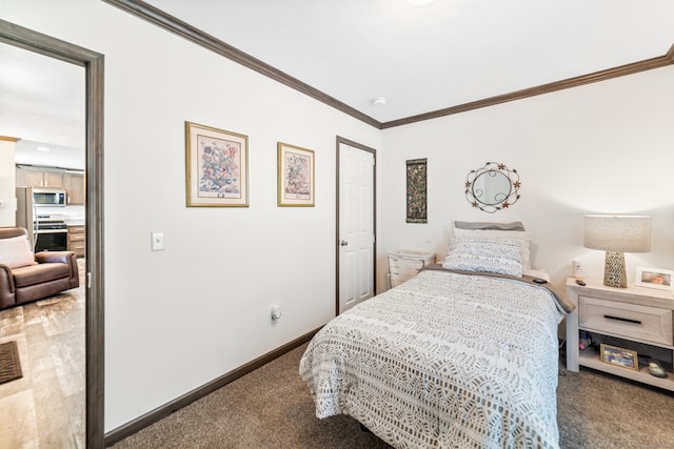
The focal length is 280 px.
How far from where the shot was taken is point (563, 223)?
2.65 m

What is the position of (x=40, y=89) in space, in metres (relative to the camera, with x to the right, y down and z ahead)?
(-2.62, -1.19, 2.45)

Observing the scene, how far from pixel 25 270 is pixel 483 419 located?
18.1 ft

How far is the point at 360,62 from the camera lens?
226cm

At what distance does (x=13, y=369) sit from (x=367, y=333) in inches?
117

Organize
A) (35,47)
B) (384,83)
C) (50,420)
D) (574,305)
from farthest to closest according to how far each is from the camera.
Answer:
(384,83)
(574,305)
(50,420)
(35,47)

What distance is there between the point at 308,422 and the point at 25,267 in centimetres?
474

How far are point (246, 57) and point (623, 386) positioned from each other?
372 cm

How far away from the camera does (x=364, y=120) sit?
3479 millimetres

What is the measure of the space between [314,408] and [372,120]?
3.18m

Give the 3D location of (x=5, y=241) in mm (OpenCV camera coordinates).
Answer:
(-4431, 225, 3703)

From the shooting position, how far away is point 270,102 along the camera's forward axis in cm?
237

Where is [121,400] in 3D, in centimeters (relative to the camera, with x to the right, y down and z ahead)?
(-123, 100, 158)

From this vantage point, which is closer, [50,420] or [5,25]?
[5,25]

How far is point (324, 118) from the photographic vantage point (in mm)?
2920

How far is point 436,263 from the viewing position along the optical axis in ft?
10.2

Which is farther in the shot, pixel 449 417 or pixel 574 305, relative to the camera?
pixel 574 305

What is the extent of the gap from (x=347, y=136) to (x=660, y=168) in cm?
277

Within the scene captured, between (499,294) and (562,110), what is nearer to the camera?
(499,294)

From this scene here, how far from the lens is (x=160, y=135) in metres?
1.71

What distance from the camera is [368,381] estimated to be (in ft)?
4.38

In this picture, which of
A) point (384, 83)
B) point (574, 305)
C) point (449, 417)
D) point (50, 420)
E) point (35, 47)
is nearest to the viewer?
point (449, 417)

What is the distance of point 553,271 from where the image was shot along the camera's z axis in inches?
106
